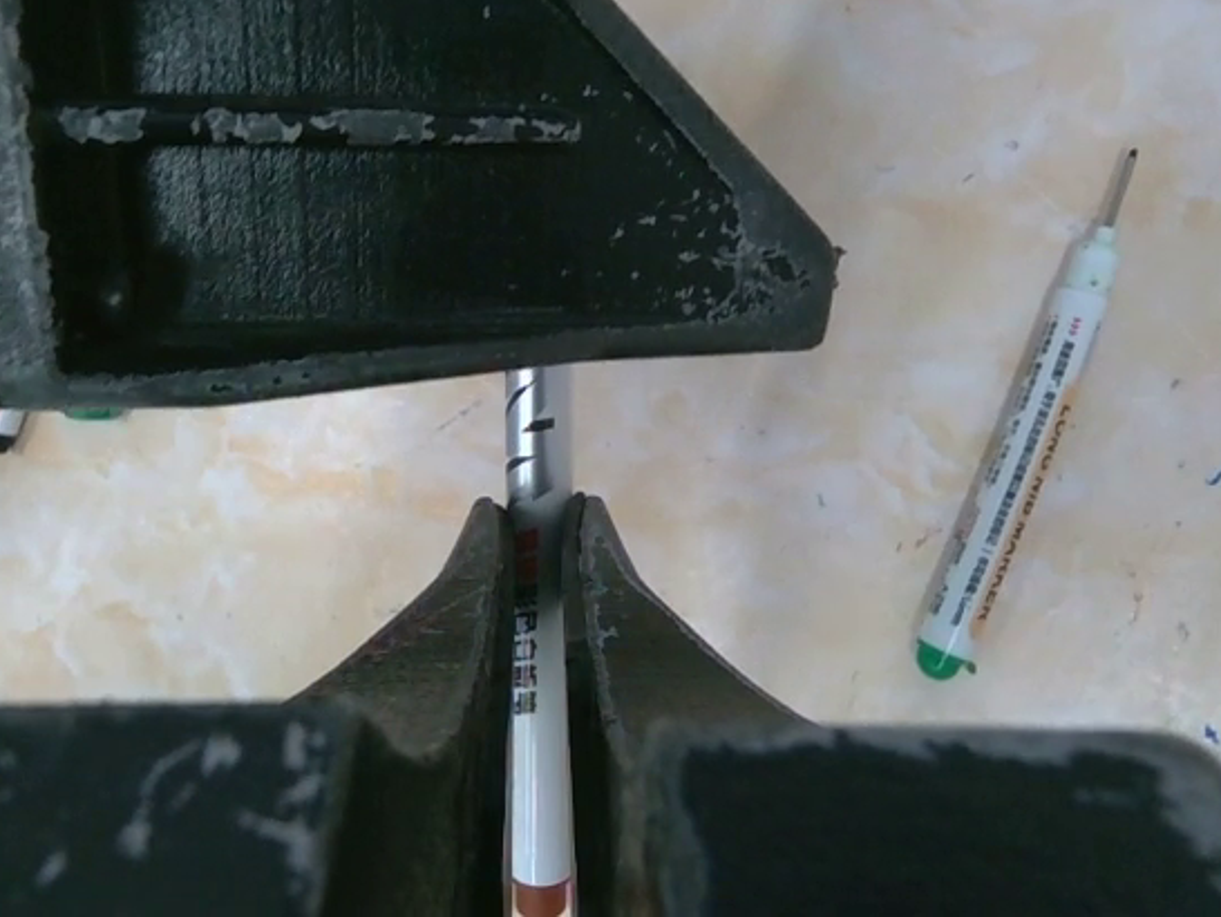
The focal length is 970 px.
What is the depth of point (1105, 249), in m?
0.216
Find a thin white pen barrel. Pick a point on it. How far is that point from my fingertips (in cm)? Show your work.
Where the fingertips would meet: pixel (549, 520), depth ≈ 14.9 cm
Thin white pen barrel: pixel (980, 549), depth ≈ 22.0 cm
Forward = object depth − fingertip depth = 22.0 − 14.9 = 7.1 cm
Right of the fingertips ≈ 9.7 cm
Down from the fingertips ≈ 1.7 cm
Total distance = √(forward² + right² + down²) = √(7.1² + 9.7² + 1.7²) = 12.1 cm
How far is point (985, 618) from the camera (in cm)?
21.9
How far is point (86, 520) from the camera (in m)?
0.311
